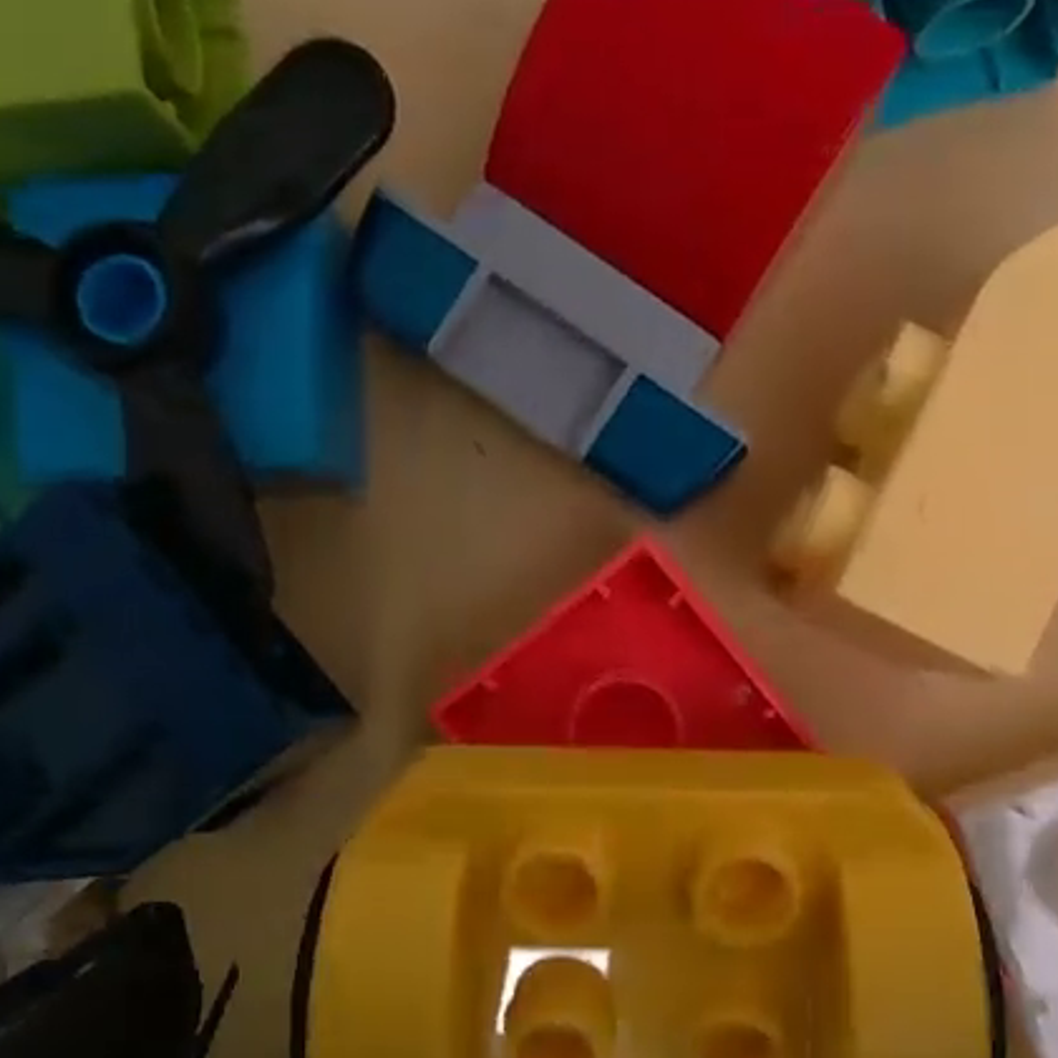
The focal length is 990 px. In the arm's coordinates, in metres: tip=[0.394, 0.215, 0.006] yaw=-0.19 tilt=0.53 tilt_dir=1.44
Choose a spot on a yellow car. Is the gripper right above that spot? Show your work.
Yellow car: pixel (641, 837)
Going straight down, the gripper lands at: (653, 963)
Error right in the picture ~ -0.001 m
Error up in the picture ~ 0.013 m
Picture right, in the arm's axes = (cos(yaw), sin(yaw)) = (cos(-0.19), sin(-0.19)) = (0.982, -0.189)
Picture up, in the arm's axes = (-sin(yaw), cos(yaw)) = (0.189, 0.982)
Move = error right * picture right + error up * picture up = -0.001 * (0.982, -0.189) + 0.013 * (0.189, 0.982) = (0.001, 0.013) m
New position = tip + move = (0.394, 0.215) + (0.001, 0.013) = (0.395, 0.228) m
Length of the move = sqrt(0.001**2 + 0.013**2) = 0.013 m
Lined up (within 0.02 m)? 0.013 < 0.02, so yes
